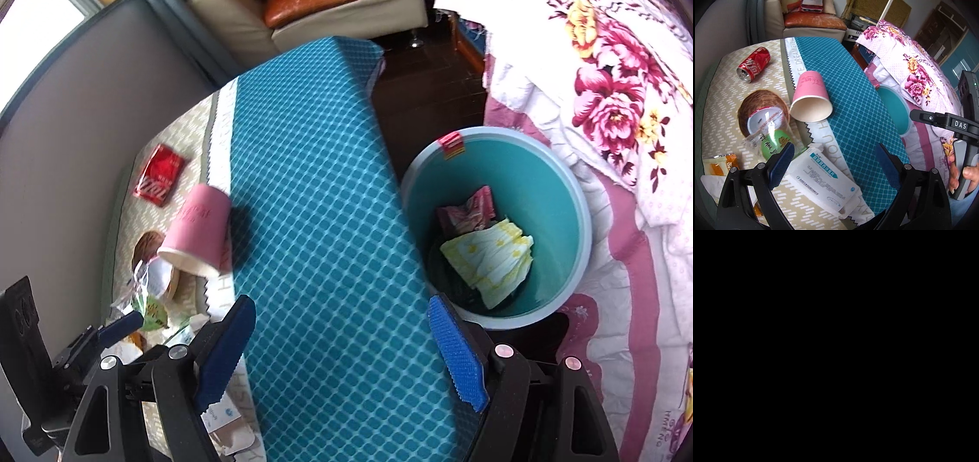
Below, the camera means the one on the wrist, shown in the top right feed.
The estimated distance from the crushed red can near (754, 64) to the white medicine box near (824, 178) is 28.2 cm.
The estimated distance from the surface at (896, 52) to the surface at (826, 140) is 60.1 cm.
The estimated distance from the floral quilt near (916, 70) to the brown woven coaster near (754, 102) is 62.9 cm.
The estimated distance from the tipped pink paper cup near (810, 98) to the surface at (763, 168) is 12.4 cm.
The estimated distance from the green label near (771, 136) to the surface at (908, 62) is 63.5 cm.
